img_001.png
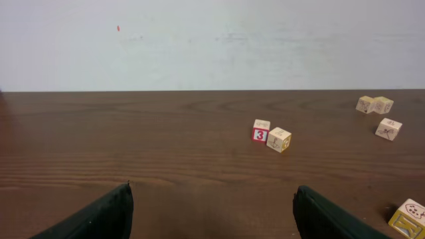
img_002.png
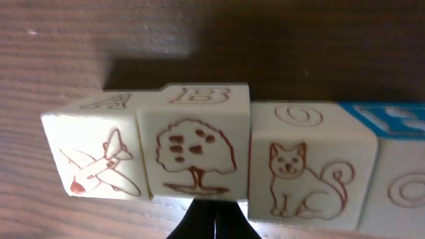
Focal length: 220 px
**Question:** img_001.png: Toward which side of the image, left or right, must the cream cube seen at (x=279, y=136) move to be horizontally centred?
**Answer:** Left

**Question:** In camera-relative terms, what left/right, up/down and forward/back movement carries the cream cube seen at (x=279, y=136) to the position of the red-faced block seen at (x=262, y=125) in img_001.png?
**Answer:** Left by 2.5 cm, up by 1.9 cm, forward by 3.0 cm

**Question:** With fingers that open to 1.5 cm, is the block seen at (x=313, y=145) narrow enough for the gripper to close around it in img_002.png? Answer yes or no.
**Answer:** No

